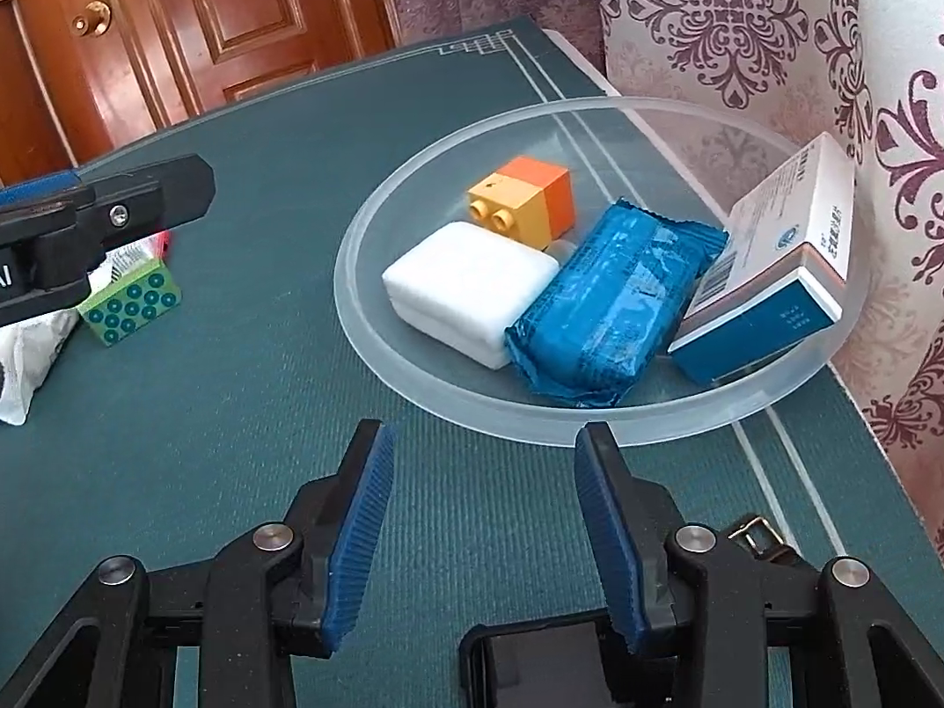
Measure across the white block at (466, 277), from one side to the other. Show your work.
Physical size ≈ 4.9 cm
Opposite edges: (435, 338), (490, 232)
Size in the image = √((490 - 435)² + (338 - 232)²) = 119 px
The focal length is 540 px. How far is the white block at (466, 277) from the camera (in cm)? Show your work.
Depth = focal length · physical size / size in the image = 540 · 4.9 / 119 = 22.2 cm
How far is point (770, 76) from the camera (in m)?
0.308
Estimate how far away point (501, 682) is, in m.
0.114
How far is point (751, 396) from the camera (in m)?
0.136
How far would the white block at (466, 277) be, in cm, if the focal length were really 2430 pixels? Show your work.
Depth = focal length · physical size / size in the image = 2430 · 4.9 / 119 = 100.1 cm
